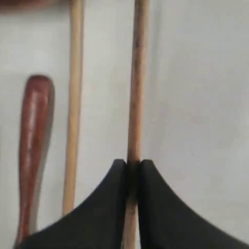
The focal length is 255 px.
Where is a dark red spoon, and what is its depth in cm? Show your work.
Location: (33, 145)
Edge pixels: (18, 161), (44, 163)
Size in the image = sqrt((44 - 18)^2 + (163 - 161)^2) = 26 px
Actual size ≈ 1.7 cm
Distance = focal length * actual size / size in the image = 255 * 1.7 / 26 = 16.7 cm
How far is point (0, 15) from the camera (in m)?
0.146
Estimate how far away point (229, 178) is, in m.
0.178
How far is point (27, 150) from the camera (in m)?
0.156
